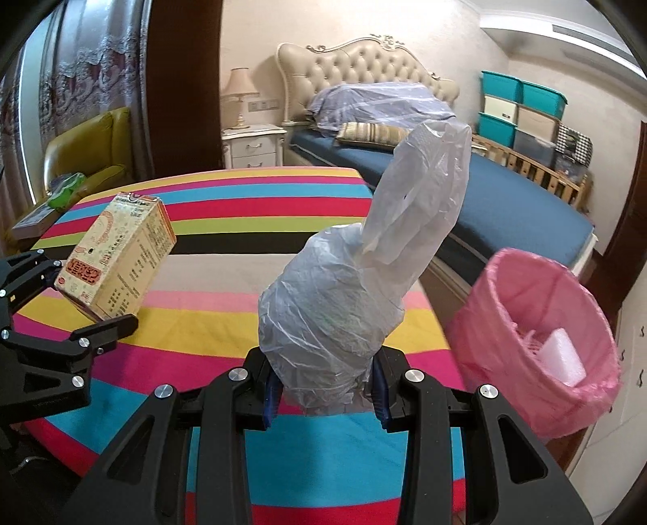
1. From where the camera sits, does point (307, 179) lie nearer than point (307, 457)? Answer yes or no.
no
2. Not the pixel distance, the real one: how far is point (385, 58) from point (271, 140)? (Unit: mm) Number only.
1345
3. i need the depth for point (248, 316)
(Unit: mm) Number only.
196
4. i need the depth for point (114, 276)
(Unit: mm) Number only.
119
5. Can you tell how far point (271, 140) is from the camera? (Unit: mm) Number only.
1574
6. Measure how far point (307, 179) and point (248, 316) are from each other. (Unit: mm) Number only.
316
